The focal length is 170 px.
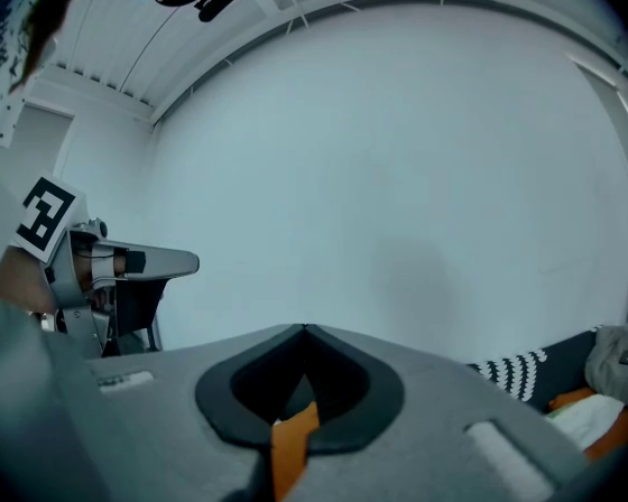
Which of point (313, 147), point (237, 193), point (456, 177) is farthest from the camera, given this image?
point (237, 193)

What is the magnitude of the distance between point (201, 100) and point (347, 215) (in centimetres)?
171.4

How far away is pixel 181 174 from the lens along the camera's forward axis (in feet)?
3.243

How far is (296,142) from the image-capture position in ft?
2.126

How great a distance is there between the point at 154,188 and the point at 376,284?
2.017 metres

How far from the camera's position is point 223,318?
0.774m

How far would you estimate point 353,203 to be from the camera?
1.849 feet

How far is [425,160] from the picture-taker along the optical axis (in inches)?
18.68

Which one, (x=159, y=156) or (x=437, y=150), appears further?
(x=159, y=156)

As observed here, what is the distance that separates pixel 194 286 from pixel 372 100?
131.4cm

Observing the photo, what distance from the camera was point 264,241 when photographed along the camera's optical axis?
689 mm

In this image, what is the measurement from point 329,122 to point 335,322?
786 mm

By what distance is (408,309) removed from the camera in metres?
0.494

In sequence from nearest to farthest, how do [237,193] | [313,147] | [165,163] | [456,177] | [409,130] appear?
[456,177]
[409,130]
[313,147]
[237,193]
[165,163]

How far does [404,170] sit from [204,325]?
1.219 m

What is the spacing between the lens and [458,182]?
0.437 meters

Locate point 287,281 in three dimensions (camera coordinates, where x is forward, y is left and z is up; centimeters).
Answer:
(64.5, 10.1, -12.0)

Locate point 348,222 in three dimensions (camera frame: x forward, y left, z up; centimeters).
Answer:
(57.0, -11.8, 9.7)

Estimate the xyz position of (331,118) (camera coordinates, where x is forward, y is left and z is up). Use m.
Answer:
(0.593, -0.080, 0.557)

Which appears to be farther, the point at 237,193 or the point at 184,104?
the point at 184,104

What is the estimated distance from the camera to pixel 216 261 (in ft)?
2.603

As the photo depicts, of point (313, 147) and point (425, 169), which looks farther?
point (313, 147)

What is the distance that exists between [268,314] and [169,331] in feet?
3.516
